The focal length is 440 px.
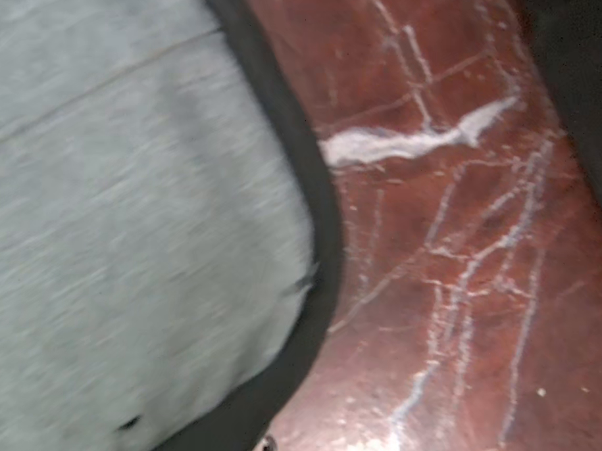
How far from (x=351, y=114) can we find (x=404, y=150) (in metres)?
0.021

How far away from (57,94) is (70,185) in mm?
20

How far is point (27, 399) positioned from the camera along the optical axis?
0.338 ft

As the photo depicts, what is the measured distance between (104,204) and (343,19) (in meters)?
0.091

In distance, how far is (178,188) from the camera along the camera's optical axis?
0.378 feet

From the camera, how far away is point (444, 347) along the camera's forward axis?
0.149m

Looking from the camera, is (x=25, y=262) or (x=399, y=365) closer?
(x=25, y=262)

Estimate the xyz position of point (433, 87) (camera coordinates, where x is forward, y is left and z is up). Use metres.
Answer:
(0.151, -0.042, 0.041)

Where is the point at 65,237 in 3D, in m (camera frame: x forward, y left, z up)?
(0.102, 0.057, -0.003)

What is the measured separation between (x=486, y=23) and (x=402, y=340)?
0.330ft

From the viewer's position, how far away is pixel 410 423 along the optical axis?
0.146m

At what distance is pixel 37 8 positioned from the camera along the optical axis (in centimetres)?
10.3

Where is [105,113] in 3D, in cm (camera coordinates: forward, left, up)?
(10.7, 4.9, 2.6)

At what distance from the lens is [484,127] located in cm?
15.4

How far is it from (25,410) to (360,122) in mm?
122

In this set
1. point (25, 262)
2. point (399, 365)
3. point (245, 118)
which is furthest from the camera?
point (399, 365)

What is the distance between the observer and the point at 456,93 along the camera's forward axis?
6.00 inches

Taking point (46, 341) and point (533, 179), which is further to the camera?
point (533, 179)

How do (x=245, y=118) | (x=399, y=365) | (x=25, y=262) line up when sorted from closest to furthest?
(x=25, y=262) → (x=245, y=118) → (x=399, y=365)

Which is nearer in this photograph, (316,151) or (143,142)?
(143,142)

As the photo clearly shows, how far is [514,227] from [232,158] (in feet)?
0.319

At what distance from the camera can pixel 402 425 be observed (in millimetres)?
146

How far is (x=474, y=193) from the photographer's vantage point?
6.01 inches
